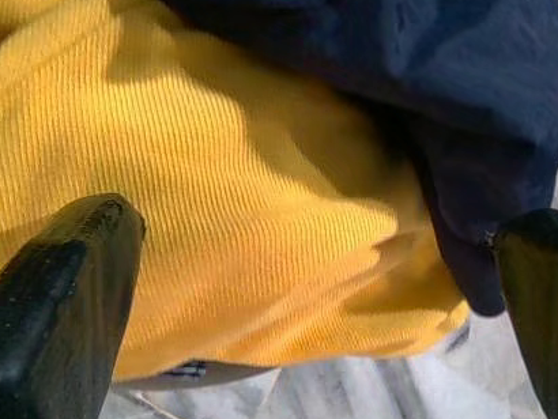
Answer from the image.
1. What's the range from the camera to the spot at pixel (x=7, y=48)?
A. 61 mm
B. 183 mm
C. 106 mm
C. 106 mm
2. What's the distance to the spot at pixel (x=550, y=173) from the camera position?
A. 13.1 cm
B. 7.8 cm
A. 13.1 cm
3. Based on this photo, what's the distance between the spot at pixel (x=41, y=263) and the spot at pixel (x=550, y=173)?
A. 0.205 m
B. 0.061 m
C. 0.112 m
C. 0.112 m
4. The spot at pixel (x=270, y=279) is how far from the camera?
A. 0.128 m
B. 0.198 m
A. 0.128 m
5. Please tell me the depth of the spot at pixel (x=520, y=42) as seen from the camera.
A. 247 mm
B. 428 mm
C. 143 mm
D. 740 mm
C. 143 mm
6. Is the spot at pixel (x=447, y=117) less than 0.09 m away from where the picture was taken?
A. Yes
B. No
B. No
